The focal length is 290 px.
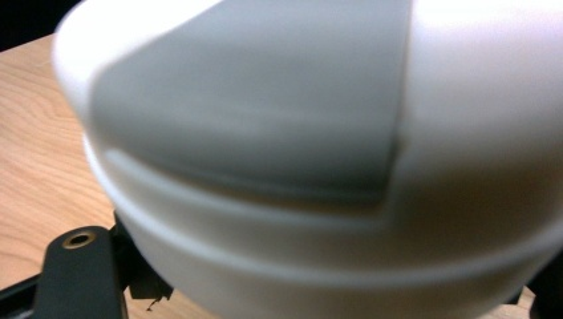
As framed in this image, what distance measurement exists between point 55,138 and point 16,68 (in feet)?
0.58

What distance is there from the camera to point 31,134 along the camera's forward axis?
0.22 m

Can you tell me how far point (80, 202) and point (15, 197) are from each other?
4.4 cm

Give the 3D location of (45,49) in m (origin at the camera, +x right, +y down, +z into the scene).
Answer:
(-0.286, -0.133, 0.348)

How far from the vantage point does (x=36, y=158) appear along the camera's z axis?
0.657 feet

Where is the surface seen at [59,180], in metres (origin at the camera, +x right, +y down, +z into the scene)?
(-0.142, 0.013, 0.183)

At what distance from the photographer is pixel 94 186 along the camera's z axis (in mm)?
178

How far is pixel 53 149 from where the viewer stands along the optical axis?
0.21 meters

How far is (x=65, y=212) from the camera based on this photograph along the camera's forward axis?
0.16 metres

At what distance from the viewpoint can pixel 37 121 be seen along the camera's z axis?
23.8 cm

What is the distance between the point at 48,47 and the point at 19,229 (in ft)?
0.98

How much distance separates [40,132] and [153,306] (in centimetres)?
20.4

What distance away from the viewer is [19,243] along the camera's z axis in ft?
0.49

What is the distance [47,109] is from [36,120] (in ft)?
0.06

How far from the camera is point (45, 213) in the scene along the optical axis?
16.4 cm

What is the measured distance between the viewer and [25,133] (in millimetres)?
225

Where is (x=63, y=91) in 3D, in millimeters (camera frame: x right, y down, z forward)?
(-205, -64, 269)
